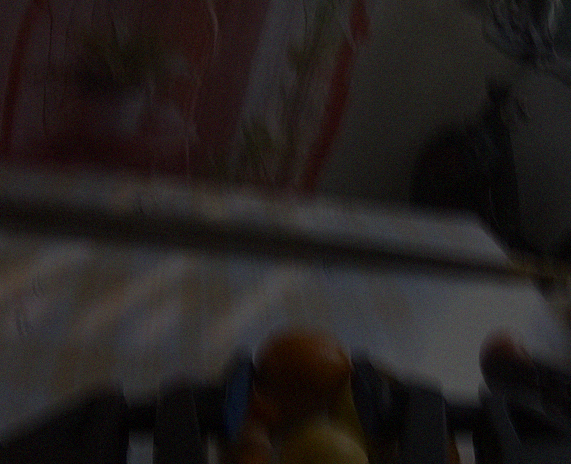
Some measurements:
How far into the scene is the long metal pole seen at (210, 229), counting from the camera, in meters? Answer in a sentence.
The depth is 0.46 m.
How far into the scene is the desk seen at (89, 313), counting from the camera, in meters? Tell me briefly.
0.34 m from the camera.
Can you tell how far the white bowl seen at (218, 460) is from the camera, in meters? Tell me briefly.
Around 0.24 m.
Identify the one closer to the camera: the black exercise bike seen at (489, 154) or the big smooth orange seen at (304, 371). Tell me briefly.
The big smooth orange, by the look of it.
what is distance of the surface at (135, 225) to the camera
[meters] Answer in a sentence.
It's about 0.44 m away.
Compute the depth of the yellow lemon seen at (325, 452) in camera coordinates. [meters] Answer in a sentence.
The camera is 0.22 m from the yellow lemon seen at (325, 452).
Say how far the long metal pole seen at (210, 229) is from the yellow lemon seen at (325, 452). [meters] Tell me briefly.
Just about 0.29 m.
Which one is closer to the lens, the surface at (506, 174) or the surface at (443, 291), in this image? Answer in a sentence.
The surface at (443, 291) is closer.
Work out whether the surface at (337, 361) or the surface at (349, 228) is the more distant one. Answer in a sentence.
It's the surface at (349, 228).
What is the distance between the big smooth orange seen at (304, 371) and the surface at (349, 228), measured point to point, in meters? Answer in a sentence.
My estimate is 0.47 m.
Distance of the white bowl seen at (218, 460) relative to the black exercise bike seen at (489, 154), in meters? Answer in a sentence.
I'd say 1.26 m.
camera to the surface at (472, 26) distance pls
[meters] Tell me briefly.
About 1.38 m from the camera.
